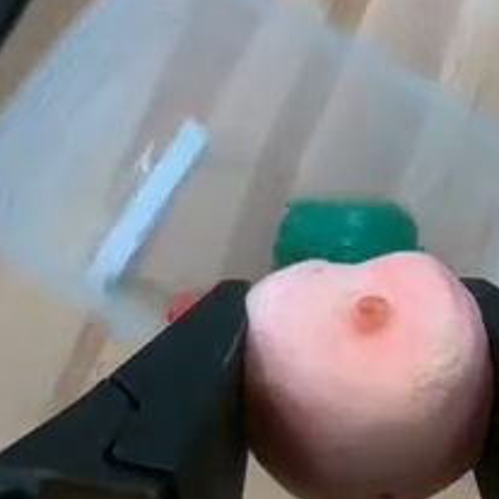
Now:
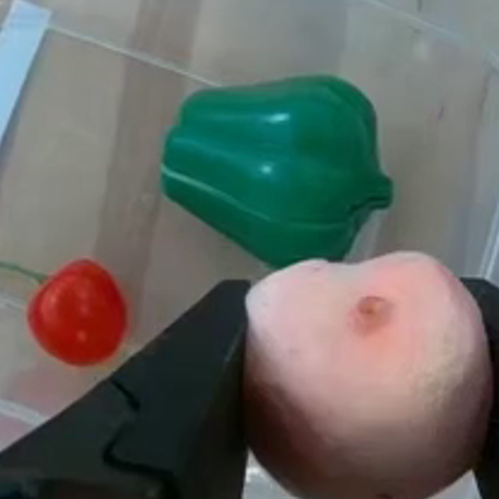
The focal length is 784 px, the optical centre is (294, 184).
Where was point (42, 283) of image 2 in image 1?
[174, 301]
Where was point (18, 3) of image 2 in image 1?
[188, 124]
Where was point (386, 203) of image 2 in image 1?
hidden
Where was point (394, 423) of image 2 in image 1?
moved
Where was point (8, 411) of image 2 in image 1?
hidden
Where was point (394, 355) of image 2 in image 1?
moved
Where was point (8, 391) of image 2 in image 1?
hidden
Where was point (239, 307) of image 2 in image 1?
on the gripper
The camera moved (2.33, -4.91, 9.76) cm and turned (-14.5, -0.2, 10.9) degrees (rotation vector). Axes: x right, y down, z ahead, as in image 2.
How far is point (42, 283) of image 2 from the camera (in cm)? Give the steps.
Same point in image 1: (174, 301)
Lens distortion: small
With the camera's turn undone = (174, 301) rotated by (14.5, 0.2, -10.9) degrees = (183, 123)
Parallax in y = 123 − 283 = -160 px
Pixels from centre = 123 − 184 = -61 px
Depth = (focal length × move down − pixels from centre × move ahead) ÷ parallax = (784 × (-4.91) − (-61) × 9.76) ÷ (-160) = (-3849.44 − (-595.36)) ÷ (-160) = -3254.08 ÷ (-160) = 20.3 cm
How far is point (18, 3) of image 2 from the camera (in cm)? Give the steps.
Same point in image 1: (188, 124)
Lens distortion: small
With the camera's turn undone = (188, 124) rotated by (14.5, 0.2, -10.9) degrees = (156, -60)
Parallax in x = 156 − 18 = 138 px
Pixels from centre = 156 − 294 = -138 px
Depth = (focal length × move right − pixels from centre × move ahead) ÷ parallax = (784 × 2.33 − (-138) × 9.76) ÷ 138 = (1826.72 − (-1346.88)) ÷ 138 = 3173.6 ÷ 138 = 23.0 cm
